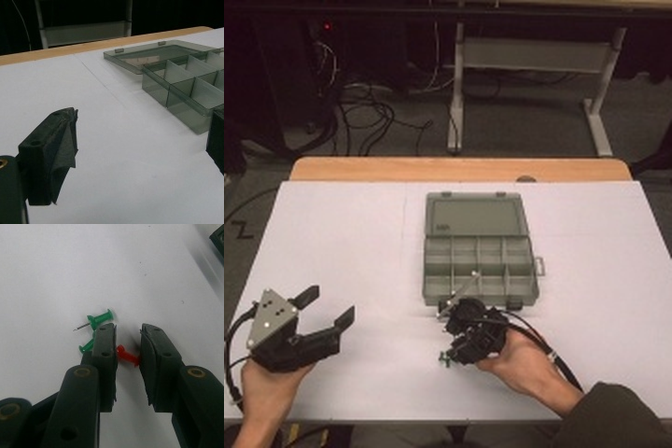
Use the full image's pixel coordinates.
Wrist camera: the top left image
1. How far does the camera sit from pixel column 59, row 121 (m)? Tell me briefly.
Somewhere near 0.084 metres.
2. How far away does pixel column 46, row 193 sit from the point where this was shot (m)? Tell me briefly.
Roughly 0.073 metres from the viewpoint.
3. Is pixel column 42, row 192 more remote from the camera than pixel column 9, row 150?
no
